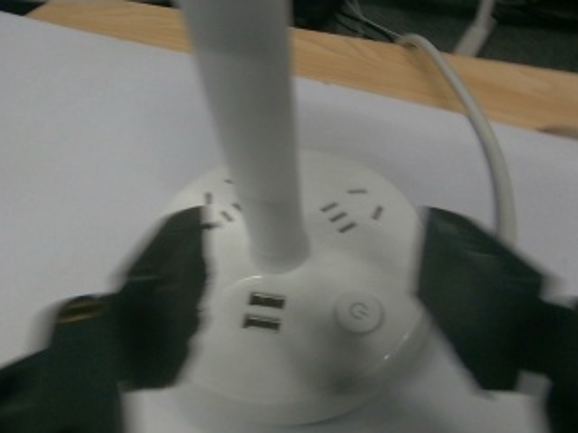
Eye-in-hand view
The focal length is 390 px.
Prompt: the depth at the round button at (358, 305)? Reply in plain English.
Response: In camera coordinates, the round button at (358, 305) has a depth of 135 millimeters.

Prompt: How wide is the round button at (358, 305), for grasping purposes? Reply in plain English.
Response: A gripper closing on the round button at (358, 305) needs an opening of about 15 millimeters.

